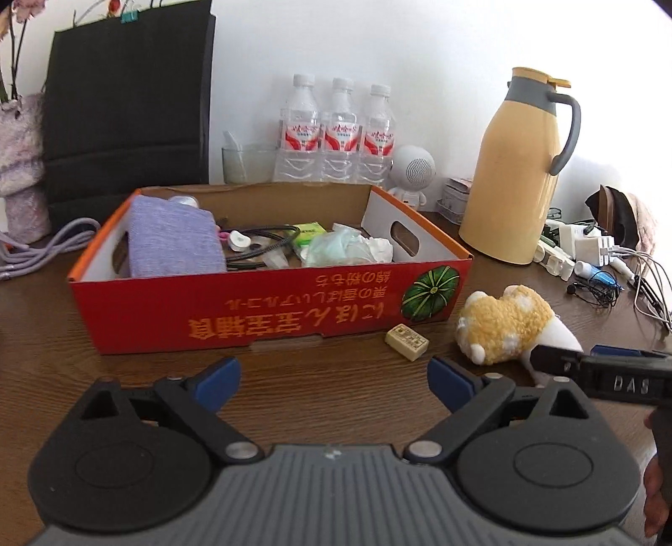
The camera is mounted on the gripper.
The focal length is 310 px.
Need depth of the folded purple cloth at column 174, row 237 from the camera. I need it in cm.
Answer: The depth is 27.1cm.
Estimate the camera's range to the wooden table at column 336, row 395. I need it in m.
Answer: Roughly 0.210m from the viewpoint.
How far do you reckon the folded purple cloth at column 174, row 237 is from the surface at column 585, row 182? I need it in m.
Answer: That's roughly 1.058m.
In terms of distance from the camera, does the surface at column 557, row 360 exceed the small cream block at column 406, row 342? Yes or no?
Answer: No
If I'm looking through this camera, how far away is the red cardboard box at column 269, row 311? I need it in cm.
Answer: Around 22.3cm.
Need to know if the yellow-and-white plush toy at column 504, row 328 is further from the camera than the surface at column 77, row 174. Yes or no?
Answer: No
